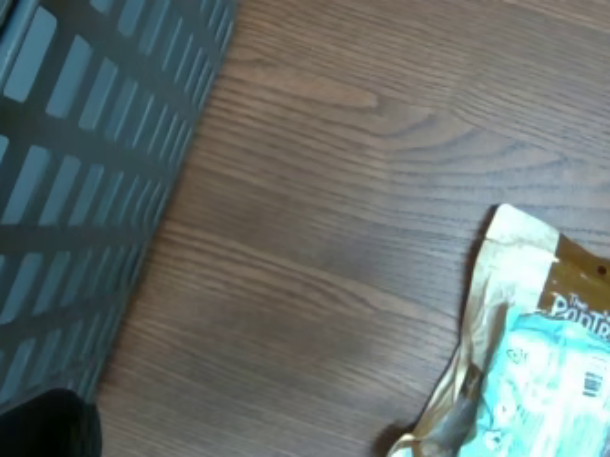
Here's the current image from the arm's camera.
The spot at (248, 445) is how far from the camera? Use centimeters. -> 39.6 centimeters, roughly.
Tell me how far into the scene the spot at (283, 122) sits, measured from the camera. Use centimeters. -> The spot at (283, 122) sits about 40.1 centimeters away.
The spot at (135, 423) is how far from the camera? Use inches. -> I'd estimate 15.9 inches.
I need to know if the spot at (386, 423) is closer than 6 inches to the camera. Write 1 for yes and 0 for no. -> 0
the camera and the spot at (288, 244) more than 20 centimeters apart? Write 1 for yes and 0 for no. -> 1
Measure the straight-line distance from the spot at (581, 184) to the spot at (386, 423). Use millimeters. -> Roughly 205 millimeters.
